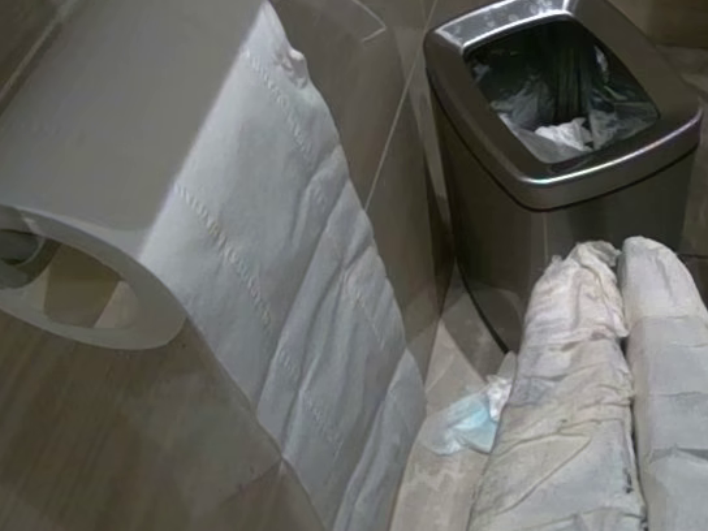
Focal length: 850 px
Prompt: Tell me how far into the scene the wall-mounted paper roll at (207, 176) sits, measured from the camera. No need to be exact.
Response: It's roughly 10 in from the lens.

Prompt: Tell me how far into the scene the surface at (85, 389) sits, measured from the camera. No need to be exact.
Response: It's roughly 14 in from the lens.

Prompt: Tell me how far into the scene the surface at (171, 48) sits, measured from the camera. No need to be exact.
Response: It's roughly 10 in from the lens.

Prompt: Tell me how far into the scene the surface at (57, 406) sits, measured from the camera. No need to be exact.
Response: It's roughly 14 in from the lens.

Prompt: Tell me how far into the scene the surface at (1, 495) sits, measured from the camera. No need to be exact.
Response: It's roughly 13 in from the lens.

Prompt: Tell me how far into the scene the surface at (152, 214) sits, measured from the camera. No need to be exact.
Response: It's roughly 9 in from the lens.

